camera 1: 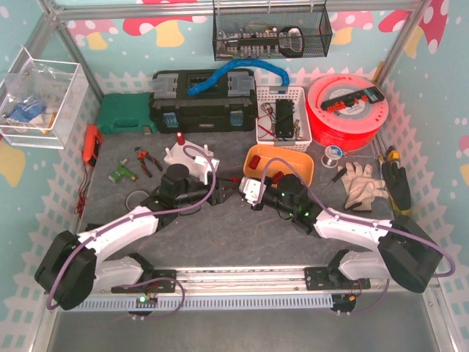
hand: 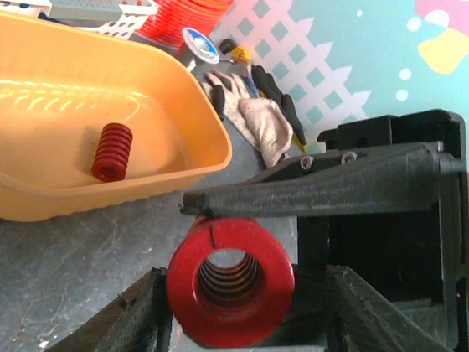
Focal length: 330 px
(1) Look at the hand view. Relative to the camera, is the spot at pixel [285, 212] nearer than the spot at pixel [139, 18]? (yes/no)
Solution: Yes
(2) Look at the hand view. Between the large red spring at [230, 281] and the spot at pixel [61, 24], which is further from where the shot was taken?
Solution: spot at pixel [61, 24]
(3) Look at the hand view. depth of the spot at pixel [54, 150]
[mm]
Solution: 296
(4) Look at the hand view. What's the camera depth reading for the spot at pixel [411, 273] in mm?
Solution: 118
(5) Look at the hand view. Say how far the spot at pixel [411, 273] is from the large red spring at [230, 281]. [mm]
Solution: 70
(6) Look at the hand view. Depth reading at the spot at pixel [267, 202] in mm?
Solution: 96
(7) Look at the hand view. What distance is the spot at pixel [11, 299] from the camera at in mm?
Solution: 218
